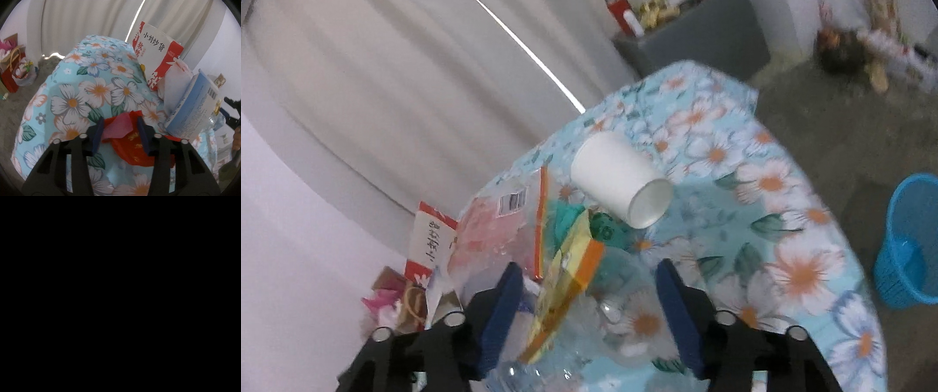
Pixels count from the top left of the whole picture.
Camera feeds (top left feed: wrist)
farther from camera: the blue floral cloth at <72, 93> or the red wrapper at <132, 144>? -> blue floral cloth
farther from camera: point <89, 66> or point <188, 48>? -> point <188, 48>
farther from camera: the white bag at <175, 84> or point <130, 150>? -> white bag at <175, 84>
farther from camera: point <76, 107> or point <96, 56>? -> point <96, 56>
farther from camera: point <149, 73> or point <183, 95>? -> point <149, 73>
Can you measure point <96, 56> to the blue floral cloth at <72, 93>? I need it in inches. Number only. -> 5.7
Please give distance of the red wrapper at <132, 144> from the white bag at <175, 84>. I need it in inches. Number only. -> 5.9
